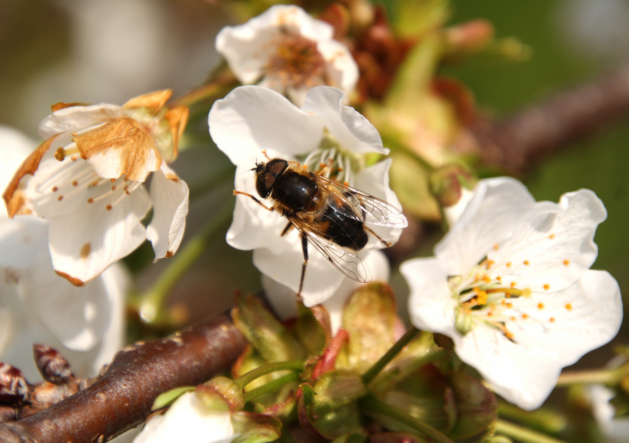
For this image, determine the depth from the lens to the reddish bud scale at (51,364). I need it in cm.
about 6.7 centimetres
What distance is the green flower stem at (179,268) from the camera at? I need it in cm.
about 8.9 centimetres
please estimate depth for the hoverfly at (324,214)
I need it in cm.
about 7.9 centimetres
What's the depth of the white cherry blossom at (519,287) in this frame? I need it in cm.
about 7.2 centimetres
